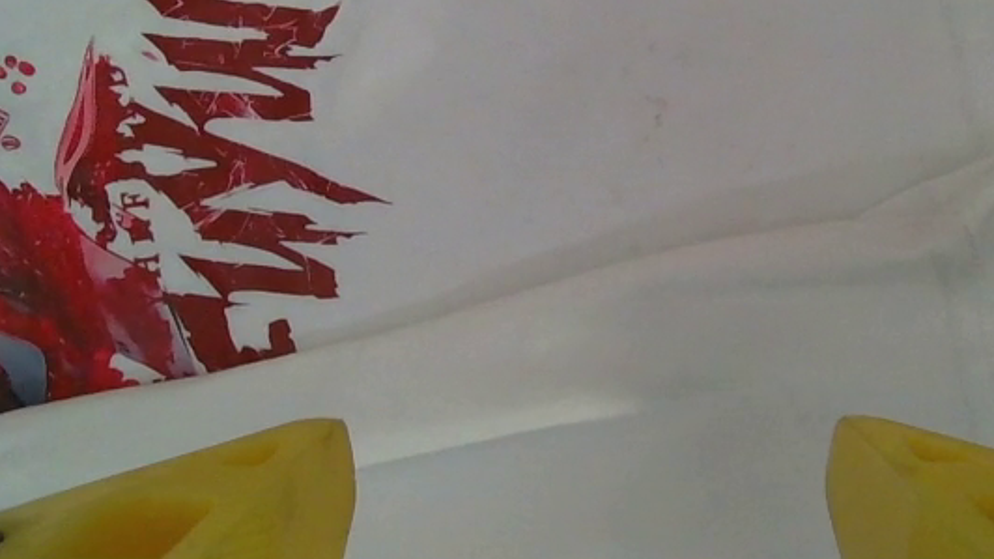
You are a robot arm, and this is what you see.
gripper advance to level with the white cloth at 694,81 (inches): 4.1
the white cloth horizontal offset from tool tip (inches; positive means right): +1.0
the graphic at 83,315 sideways correction (inches; count right as positive): -5.9
depth at the graphic at 83,315 (inches): 8.4
